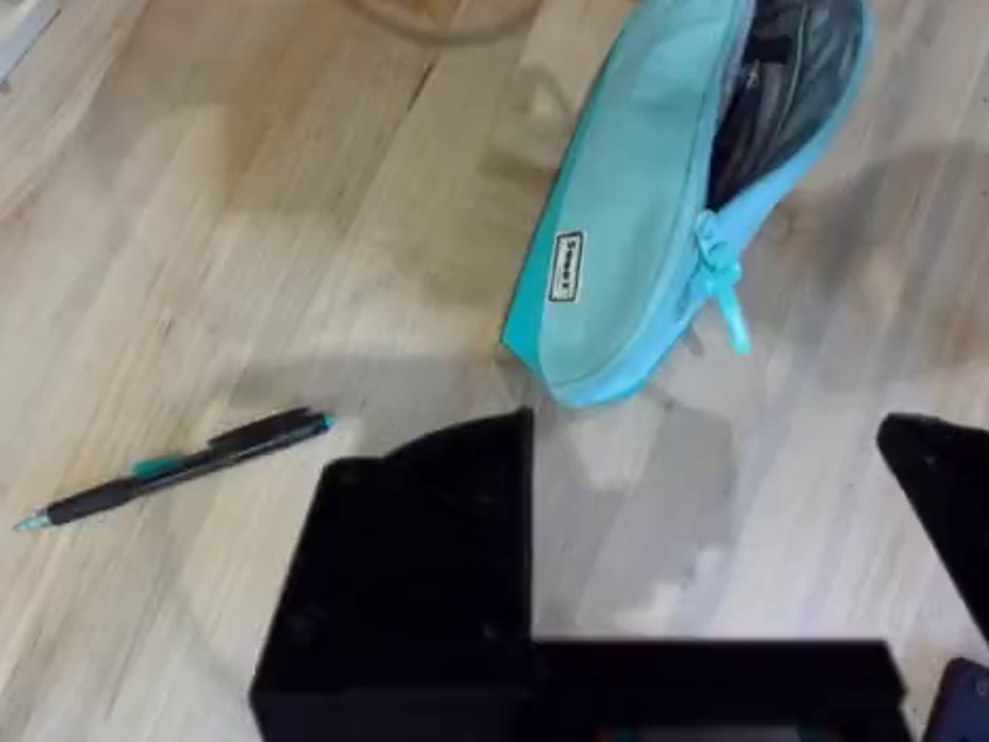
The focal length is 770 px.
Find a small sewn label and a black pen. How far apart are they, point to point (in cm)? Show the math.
Small sewn label: at (568, 254), depth ≈ 35.5 cm
Black pen: at (277, 433), depth ≈ 36.2 cm
Gap in the image plane ≈ 16.0 cm
Depth gap = 36.2 − 35.5 = 0.7 cm
Total distance = √(gap in the image plane² + depth gap²) = √(16.0² + 0.7²) = 16.0 cm
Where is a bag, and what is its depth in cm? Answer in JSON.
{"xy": [726, 87], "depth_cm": 33.1}
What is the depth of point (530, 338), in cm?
36.9
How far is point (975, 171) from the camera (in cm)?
43.9
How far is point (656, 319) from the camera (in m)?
0.325
